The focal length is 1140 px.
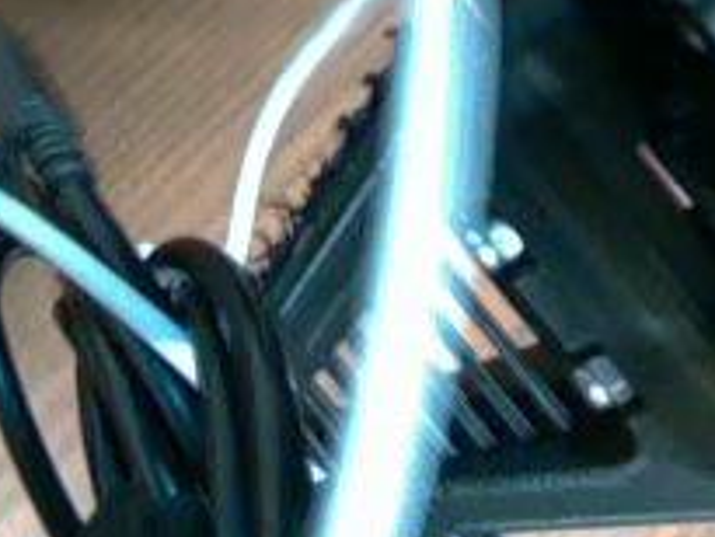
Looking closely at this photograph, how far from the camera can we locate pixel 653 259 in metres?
0.122

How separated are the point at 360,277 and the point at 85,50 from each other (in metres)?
0.195

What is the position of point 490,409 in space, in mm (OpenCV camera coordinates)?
(15, 16, 140)

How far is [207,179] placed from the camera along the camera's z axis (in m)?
0.312

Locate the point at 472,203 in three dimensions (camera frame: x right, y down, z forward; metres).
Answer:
(0.012, -0.007, 0.125)

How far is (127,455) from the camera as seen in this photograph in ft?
0.353

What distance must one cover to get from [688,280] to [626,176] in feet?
0.042

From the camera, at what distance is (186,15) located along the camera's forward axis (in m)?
0.317

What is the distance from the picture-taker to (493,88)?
0.118 meters

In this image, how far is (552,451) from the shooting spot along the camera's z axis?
13.7cm

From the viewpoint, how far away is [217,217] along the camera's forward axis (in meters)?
0.311

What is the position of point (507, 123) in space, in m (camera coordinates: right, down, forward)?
(0.015, -0.015, 0.119)

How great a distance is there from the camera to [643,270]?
122 millimetres

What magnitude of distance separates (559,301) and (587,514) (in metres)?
0.026

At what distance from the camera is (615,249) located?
121 mm
